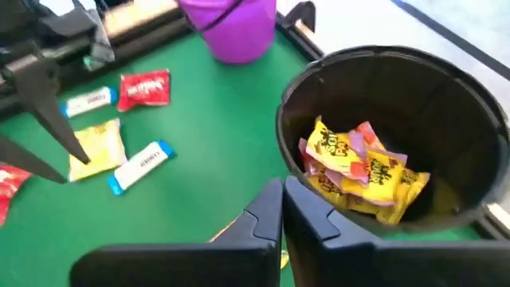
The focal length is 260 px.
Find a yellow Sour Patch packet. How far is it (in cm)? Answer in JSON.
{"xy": [413, 180], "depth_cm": 28.3}
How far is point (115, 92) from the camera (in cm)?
43.5
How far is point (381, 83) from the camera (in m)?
0.280
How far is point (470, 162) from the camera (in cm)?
22.1
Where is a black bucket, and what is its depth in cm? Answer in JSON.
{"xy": [390, 86], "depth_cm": 27.9}
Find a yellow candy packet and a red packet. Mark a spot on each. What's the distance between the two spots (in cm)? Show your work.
Yellow candy packet: at (328, 144), depth ~ 28.2 cm
Red packet: at (144, 87), depth ~ 42.7 cm
Gap in the image plane ~ 28.3 cm
Depth gap = 42.7 - 28.2 = 14.5 cm
Distance = sqrt(gap in the image plane**2 + depth gap**2) = sqrt(28.3**2 + 14.5**2) = 31.8 cm
